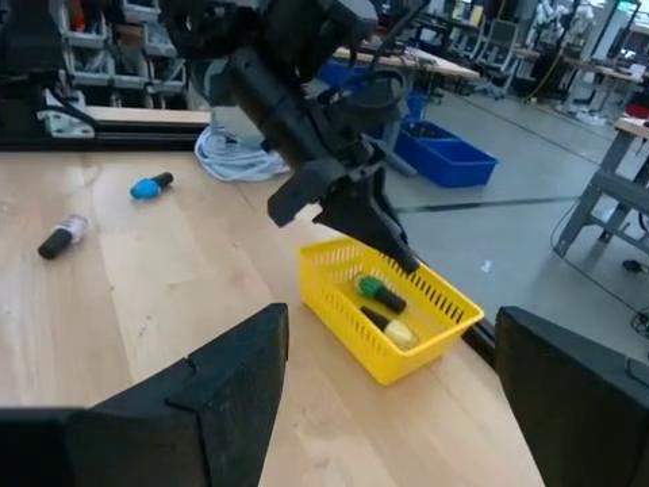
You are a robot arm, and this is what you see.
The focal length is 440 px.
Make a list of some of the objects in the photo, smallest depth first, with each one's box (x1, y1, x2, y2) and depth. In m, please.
yellow and black marker: [361, 306, 418, 352], 0.405 m
yellow plastic basket: [300, 238, 484, 386], 0.427 m
white and black marker: [38, 214, 88, 260], 0.431 m
green and black marker: [357, 275, 407, 314], 0.459 m
blue and black marker: [130, 172, 173, 199], 0.531 m
wooden workbench: [334, 47, 480, 78], 2.906 m
blue plastic bin: [395, 122, 498, 188], 3.054 m
wooden workbench: [512, 45, 641, 84], 5.549 m
office chair: [473, 20, 518, 100], 5.563 m

